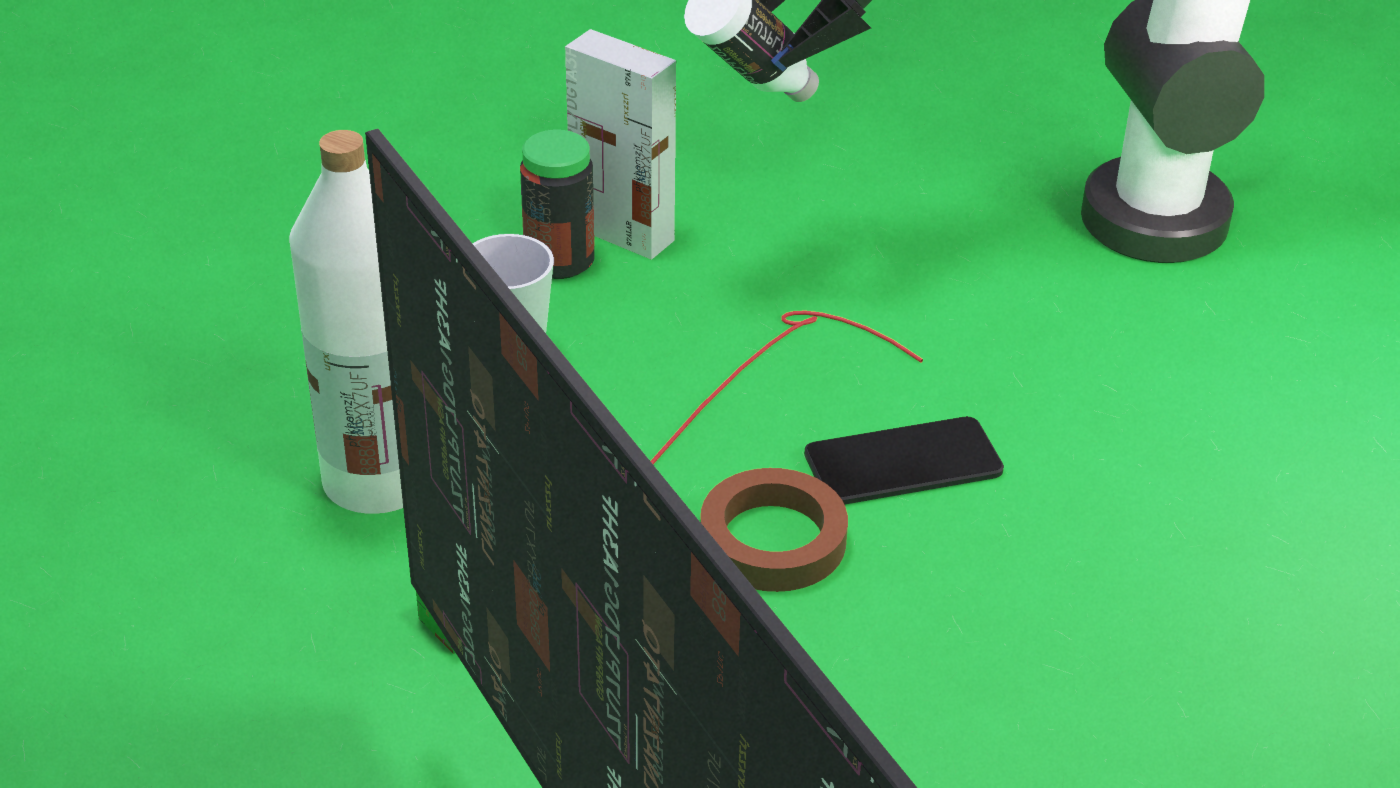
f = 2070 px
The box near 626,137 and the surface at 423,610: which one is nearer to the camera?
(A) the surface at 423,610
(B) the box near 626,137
A
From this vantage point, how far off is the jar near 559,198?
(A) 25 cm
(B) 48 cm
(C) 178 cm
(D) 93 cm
C
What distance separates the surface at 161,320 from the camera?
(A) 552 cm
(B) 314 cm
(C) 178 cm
C
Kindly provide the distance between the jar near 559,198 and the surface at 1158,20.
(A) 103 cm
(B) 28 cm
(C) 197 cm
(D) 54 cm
D
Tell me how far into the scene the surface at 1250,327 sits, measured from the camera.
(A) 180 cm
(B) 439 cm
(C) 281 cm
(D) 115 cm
A
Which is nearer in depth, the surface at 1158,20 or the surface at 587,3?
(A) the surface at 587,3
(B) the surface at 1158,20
B
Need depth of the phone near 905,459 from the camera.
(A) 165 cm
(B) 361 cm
A
